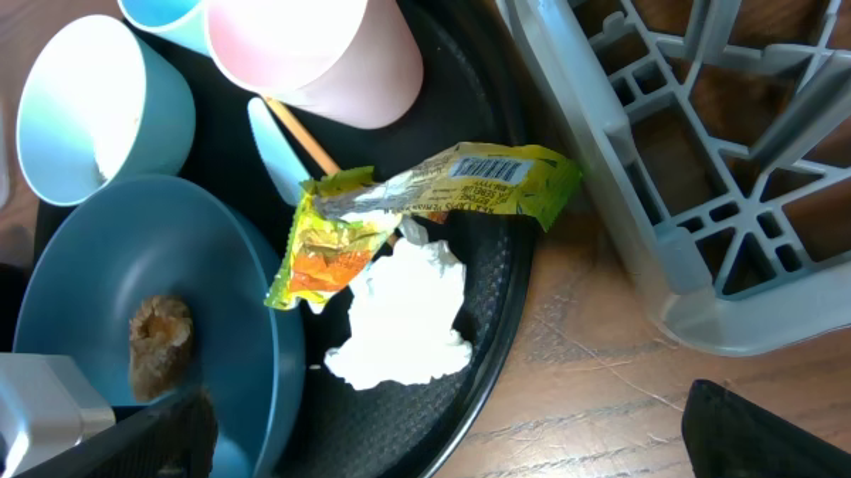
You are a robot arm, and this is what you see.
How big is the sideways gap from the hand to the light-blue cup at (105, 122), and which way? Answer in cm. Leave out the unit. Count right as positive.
-24.5
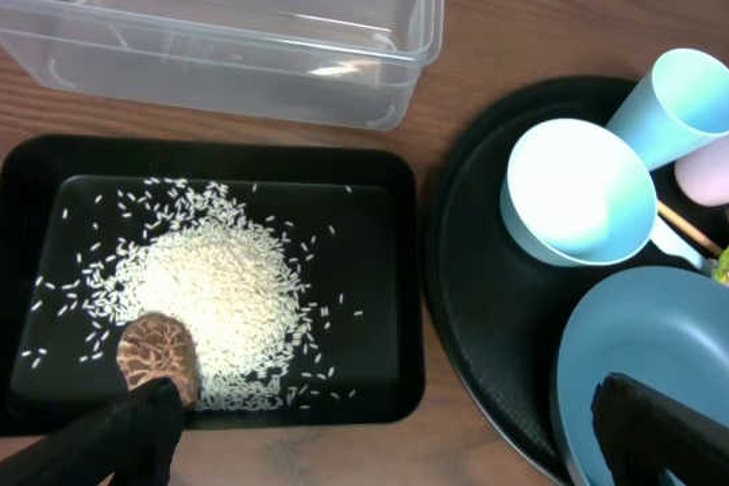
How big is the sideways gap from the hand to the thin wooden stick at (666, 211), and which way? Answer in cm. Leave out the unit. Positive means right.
+24.0
